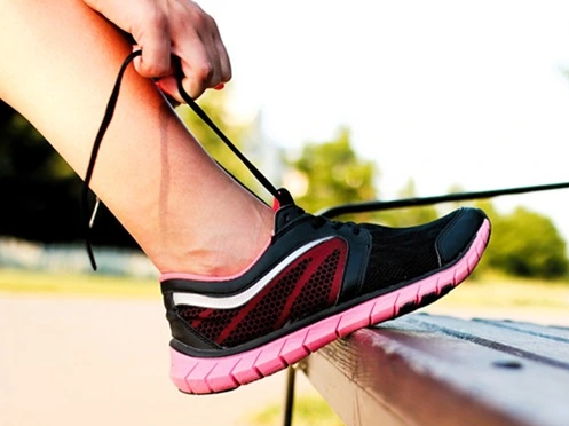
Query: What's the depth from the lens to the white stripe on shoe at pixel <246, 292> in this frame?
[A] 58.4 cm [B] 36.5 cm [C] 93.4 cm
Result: C
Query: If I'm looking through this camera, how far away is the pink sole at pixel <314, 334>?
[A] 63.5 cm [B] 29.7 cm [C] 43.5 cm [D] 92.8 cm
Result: D
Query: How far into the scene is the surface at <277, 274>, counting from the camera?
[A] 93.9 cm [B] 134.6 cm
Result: A
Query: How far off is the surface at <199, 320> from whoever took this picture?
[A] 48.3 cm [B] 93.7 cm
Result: B
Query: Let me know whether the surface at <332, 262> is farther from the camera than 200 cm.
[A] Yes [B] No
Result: B
